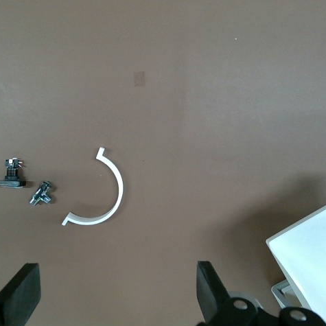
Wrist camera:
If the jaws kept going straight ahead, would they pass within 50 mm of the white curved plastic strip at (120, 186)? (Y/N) Y.
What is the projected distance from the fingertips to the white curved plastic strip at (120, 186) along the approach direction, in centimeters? 42.5 cm.
